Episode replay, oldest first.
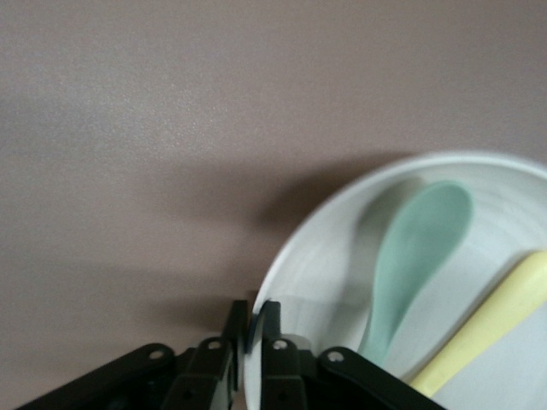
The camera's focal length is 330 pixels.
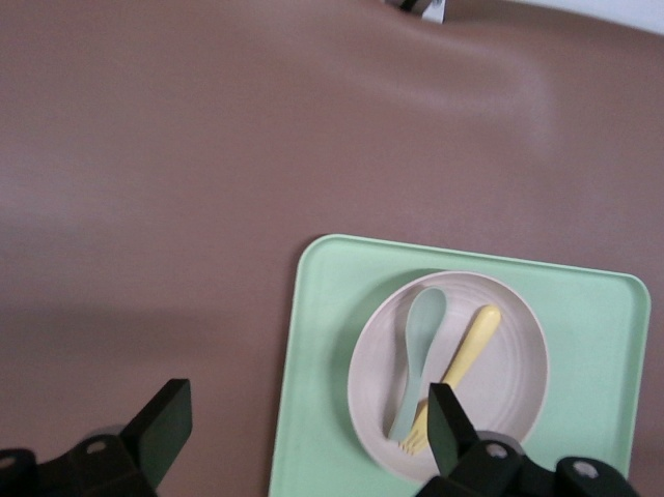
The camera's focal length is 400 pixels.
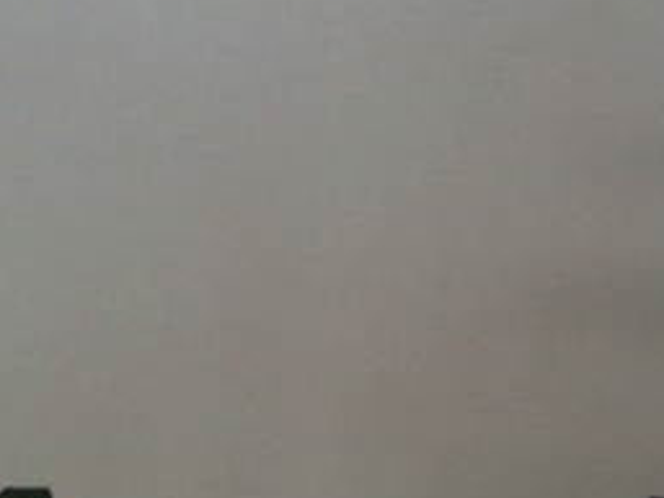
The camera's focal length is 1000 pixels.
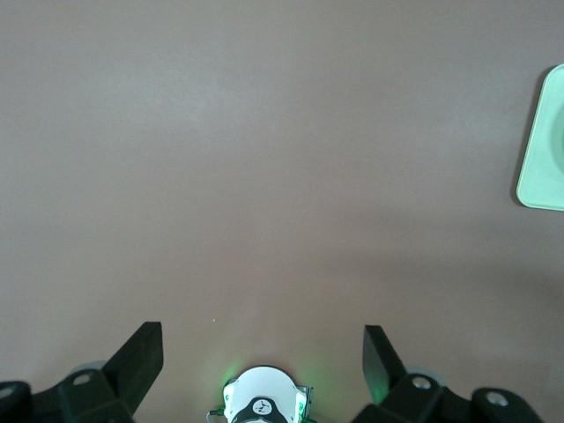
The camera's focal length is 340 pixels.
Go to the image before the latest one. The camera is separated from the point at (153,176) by 68.2 cm.
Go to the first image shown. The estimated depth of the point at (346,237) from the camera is 16.6 cm.
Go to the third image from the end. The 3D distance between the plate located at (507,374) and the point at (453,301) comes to 8.8 cm.
